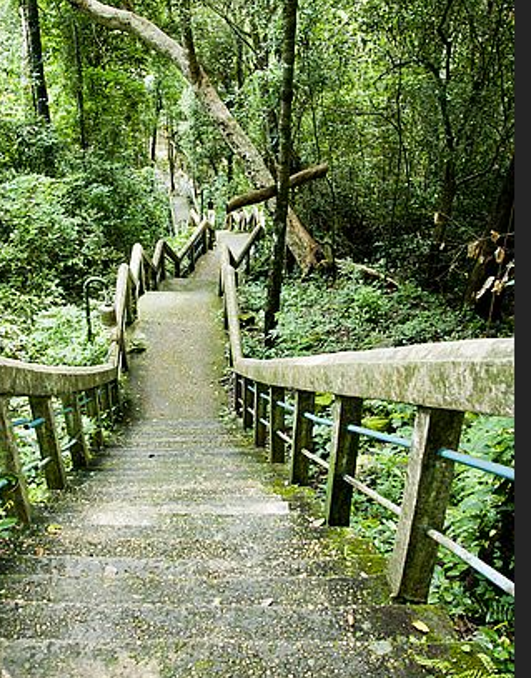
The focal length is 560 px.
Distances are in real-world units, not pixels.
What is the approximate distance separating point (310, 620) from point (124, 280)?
8892mm

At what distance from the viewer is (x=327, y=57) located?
10.3 meters

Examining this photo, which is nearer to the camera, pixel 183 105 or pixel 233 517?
pixel 233 517

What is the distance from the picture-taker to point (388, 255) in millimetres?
11607

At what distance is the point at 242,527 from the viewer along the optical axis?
3.18 meters

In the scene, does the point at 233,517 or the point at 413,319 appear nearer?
the point at 233,517

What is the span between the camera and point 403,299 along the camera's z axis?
369 inches

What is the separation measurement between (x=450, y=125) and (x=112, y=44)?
11749 millimetres

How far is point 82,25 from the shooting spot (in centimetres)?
1541

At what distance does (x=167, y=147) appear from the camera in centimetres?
3632

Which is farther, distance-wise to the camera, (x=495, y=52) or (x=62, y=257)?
(x=62, y=257)

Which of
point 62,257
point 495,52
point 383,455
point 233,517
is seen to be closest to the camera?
point 233,517

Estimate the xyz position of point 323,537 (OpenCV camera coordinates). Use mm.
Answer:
(293, 1005, 2894)

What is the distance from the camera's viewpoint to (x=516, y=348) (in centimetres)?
121

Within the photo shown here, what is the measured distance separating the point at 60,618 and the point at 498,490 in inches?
75.9

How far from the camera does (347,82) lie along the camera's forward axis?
430 inches

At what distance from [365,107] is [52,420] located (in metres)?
9.64

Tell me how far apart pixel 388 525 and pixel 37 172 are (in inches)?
510

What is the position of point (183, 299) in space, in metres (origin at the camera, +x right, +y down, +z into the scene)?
(-2.06, -1.01, 14.09)

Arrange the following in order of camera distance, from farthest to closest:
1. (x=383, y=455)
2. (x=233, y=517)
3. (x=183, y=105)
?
(x=183, y=105) → (x=383, y=455) → (x=233, y=517)

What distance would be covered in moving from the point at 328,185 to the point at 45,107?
308 inches

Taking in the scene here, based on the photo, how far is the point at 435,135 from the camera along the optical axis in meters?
9.80

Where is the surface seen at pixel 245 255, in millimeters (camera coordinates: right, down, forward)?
(-519, -2119, 14284)
